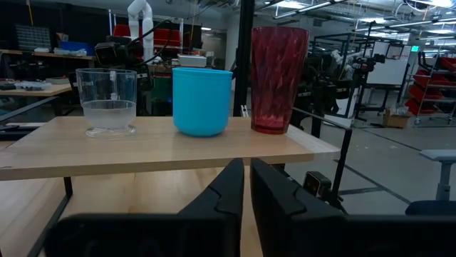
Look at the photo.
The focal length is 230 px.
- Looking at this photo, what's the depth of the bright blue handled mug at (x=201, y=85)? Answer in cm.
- Estimated at 30 cm.
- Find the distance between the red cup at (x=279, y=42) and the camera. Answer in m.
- Around 0.32 m.
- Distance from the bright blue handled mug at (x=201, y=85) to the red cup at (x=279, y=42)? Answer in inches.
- Looks like 5 in.
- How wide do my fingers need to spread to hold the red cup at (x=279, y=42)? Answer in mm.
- About 72 mm across.
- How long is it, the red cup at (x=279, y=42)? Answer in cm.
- I'd guess 16 cm.
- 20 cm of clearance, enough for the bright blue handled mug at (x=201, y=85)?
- yes
